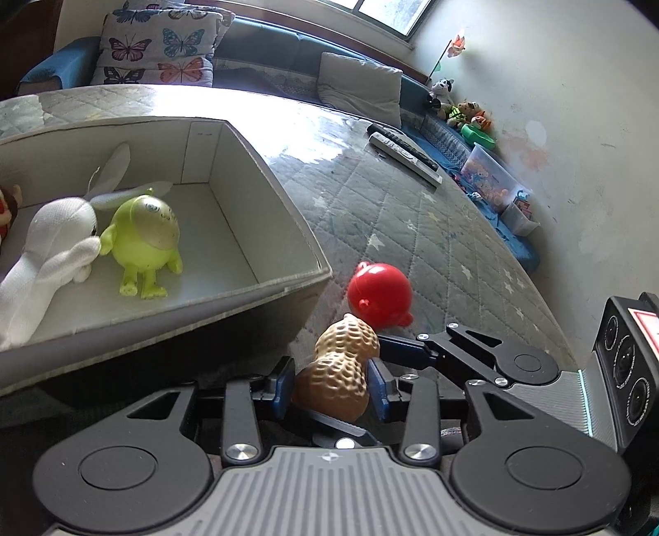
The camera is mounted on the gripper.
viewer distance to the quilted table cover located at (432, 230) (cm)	39.9
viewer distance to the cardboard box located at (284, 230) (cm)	18.0
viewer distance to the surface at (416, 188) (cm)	46.8
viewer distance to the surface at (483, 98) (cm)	175.2
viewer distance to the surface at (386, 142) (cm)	50.4
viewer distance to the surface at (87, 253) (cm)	11.7
